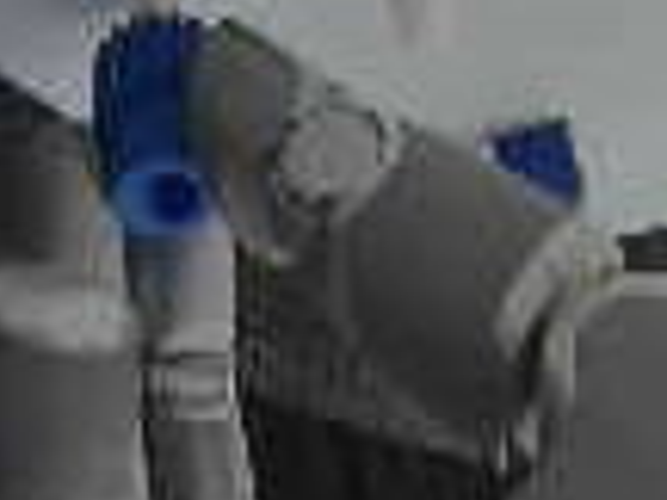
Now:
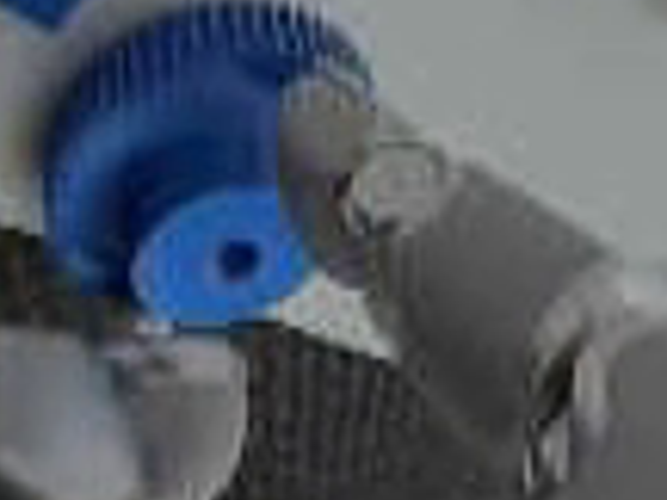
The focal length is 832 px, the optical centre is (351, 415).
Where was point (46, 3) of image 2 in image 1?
moved
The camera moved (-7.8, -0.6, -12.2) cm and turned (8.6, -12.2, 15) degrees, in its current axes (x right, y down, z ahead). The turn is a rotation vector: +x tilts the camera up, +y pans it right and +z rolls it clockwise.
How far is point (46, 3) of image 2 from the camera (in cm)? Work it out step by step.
Match in image 1: it moved, so can't triangulate
Estimated depth ≈ 7.8 cm
